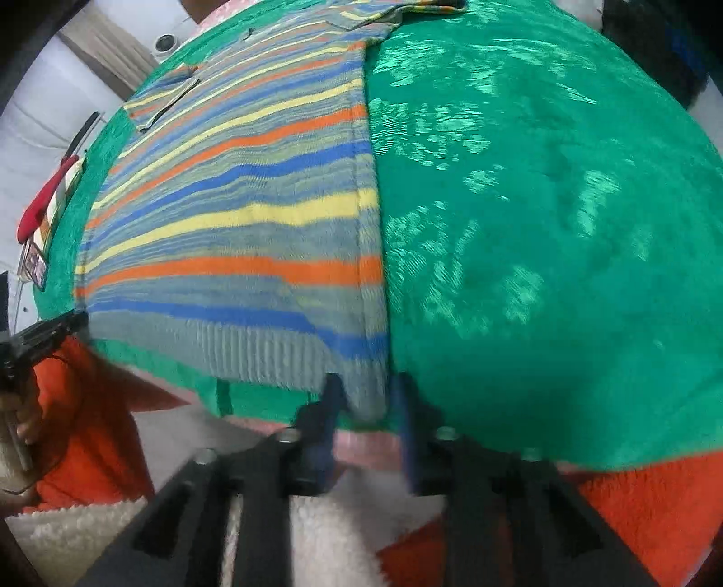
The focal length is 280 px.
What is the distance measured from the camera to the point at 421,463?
0.07 m

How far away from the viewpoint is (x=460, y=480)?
0.06 meters

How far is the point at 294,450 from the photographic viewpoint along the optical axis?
80 millimetres

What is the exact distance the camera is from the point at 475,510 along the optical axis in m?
0.05

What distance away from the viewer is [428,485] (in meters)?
0.07

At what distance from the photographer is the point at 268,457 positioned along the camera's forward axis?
74mm

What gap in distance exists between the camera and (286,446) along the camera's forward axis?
0.08 m

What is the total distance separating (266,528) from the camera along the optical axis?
0.05 meters
